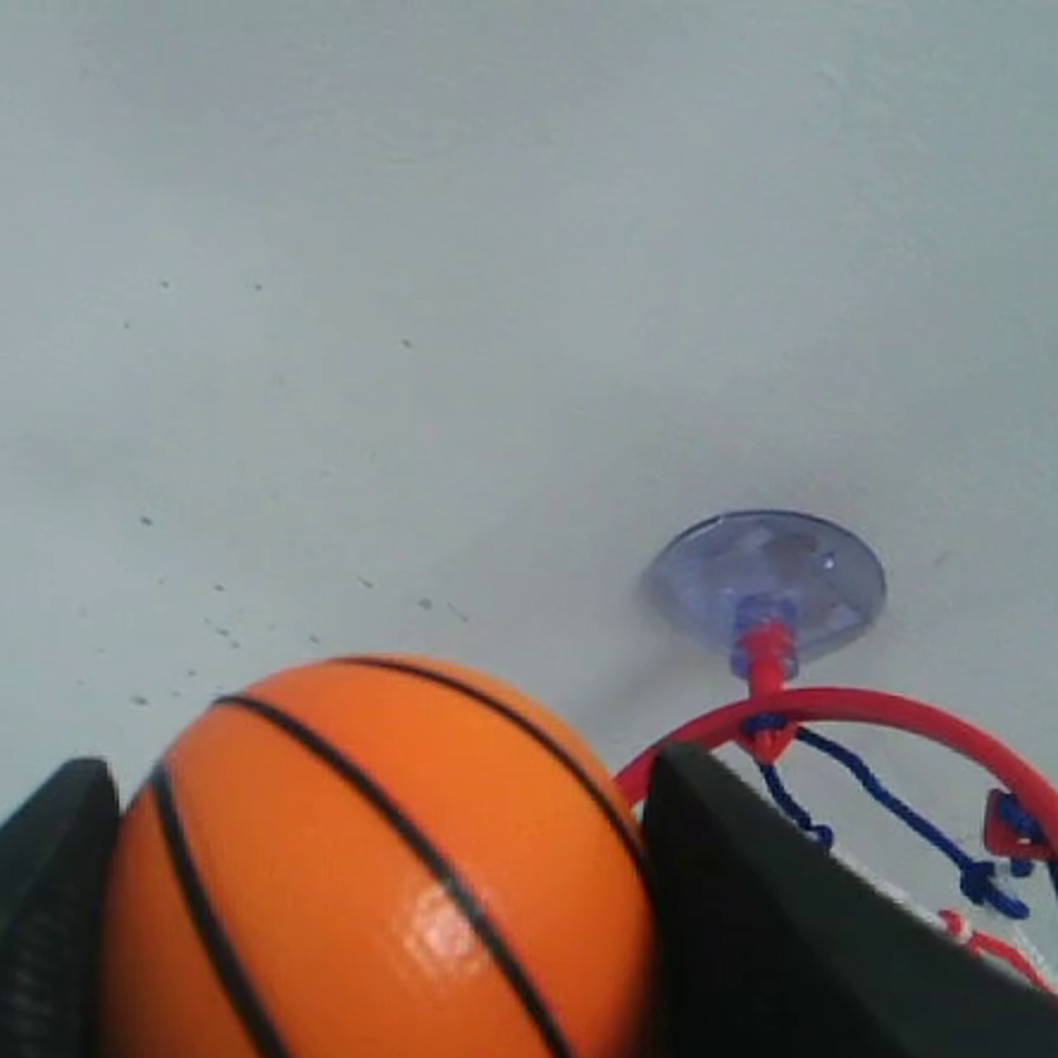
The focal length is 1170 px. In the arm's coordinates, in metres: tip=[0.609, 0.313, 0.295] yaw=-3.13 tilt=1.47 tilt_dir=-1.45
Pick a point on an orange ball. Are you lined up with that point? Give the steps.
Orange ball: at (382, 909)
Spot straight below the gripper: (391, 852)
Gap right in the image ≈ 0.008 m
Gap up in the image ≈ -0.019 m
Image right, in the arm's axes = (cos(yaw), sin(yaw)) = (cos(-3.13), sin(-3.13)) = (-1.000, -0.012)
Image up, in the arm's axes = (-sin(yaw), cos(yaw)) = (0.012, -1.000)
Move = gap right × image right + gap up × image up = 0.008 × (-1.000, -0.012) + (-0.019) × (0.012, -1.000) = (-0.008, 0.019) m
Target = tip + move = (0.609, 0.313) + (-0.008, 0.019) = (0.601, 0.332) m
Distance to move = √((-0.008)² + 0.019²) = 0.021 m
Lined up (within 0.02 m)? 0.021 ≥ 0.02, so no
